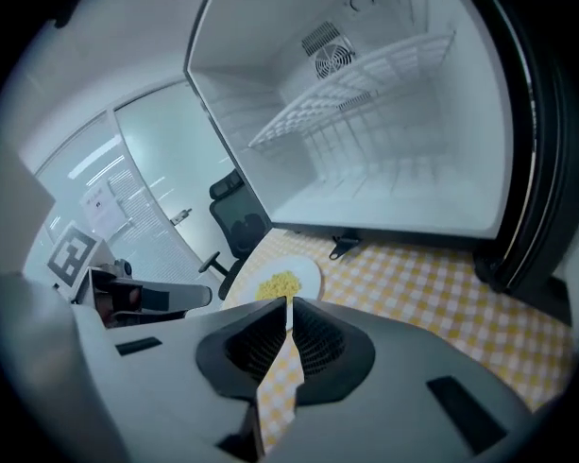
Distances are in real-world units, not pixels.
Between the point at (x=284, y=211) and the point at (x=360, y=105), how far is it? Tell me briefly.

~11.4 in

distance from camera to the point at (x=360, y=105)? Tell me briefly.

Close to 8.6 in.

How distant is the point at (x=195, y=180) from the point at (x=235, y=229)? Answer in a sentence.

It's about 24.4 in.

